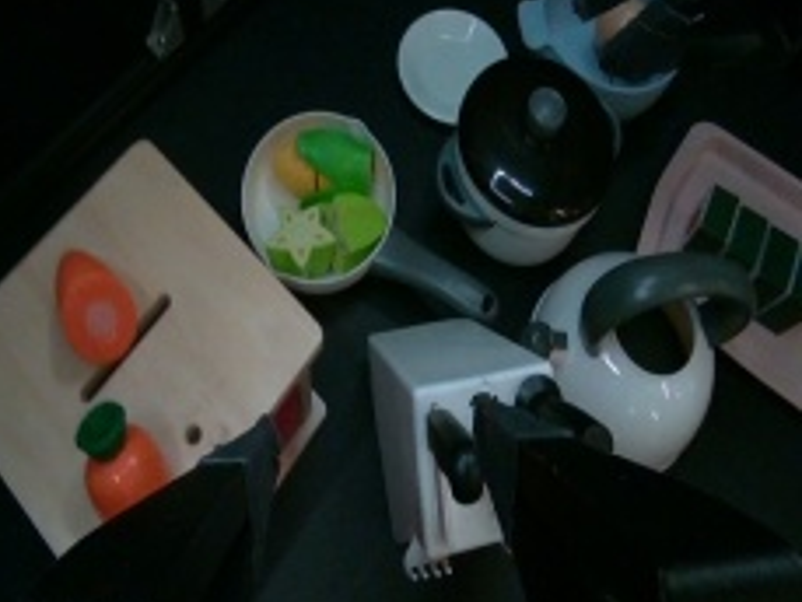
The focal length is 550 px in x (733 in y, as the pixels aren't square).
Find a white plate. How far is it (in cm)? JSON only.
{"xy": [450, 54], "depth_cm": 44.9}
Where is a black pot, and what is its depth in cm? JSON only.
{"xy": [541, 148], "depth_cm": 35.0}
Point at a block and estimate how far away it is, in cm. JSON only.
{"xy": [418, 421], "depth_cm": 24.0}
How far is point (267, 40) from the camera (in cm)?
45.6
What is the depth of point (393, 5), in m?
0.47
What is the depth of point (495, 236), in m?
0.37
